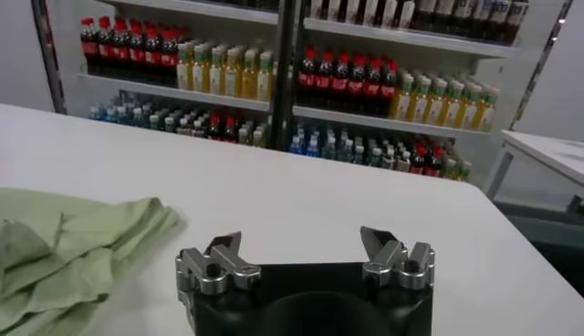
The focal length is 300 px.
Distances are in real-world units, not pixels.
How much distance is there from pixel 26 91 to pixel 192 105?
4.542 ft

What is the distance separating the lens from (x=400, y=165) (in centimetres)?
138.9

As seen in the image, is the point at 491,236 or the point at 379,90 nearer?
the point at 491,236

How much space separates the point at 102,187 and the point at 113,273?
18.7 centimetres

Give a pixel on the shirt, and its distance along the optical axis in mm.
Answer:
(74, 251), 335 mm

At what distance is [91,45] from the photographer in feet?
4.32

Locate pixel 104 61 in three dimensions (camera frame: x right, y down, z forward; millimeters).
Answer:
(-856, -493, 1345)

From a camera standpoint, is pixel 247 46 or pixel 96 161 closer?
pixel 96 161

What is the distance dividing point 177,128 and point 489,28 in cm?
141.1

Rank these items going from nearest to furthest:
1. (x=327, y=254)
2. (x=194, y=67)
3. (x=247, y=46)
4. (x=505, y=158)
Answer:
(x=327, y=254)
(x=505, y=158)
(x=194, y=67)
(x=247, y=46)

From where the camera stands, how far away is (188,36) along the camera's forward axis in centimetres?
144.8

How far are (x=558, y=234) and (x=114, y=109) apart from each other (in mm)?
2820

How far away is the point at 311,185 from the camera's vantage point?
55.0 centimetres

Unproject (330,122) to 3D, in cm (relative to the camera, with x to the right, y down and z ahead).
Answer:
(18.5, -25.4, 157.8)

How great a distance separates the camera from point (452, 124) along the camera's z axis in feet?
4.34

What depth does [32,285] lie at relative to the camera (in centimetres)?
29.2

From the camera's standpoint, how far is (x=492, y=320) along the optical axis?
33.3cm

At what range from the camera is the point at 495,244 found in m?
0.47
